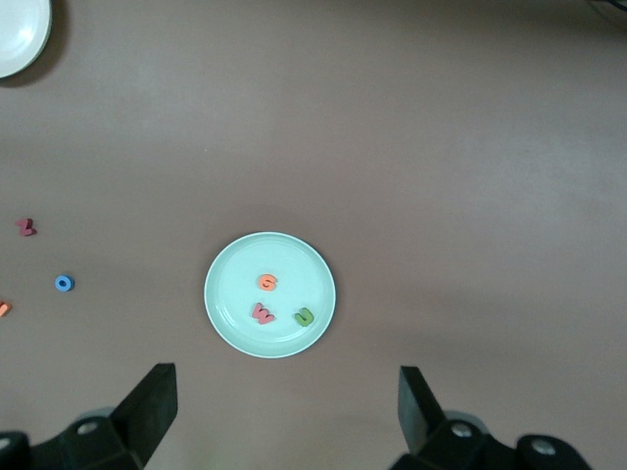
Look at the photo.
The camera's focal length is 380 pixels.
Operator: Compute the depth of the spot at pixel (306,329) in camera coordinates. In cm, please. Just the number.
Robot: 59.4
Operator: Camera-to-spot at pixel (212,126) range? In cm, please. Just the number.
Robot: 56.1
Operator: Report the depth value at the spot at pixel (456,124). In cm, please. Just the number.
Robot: 55.5
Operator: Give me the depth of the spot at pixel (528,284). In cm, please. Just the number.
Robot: 58.9
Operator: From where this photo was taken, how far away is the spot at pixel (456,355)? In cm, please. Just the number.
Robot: 60.7
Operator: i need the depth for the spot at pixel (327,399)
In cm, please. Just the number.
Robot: 62.3
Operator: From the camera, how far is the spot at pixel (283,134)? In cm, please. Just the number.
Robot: 56.1
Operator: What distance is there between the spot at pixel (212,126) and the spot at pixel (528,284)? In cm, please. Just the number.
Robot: 54.2
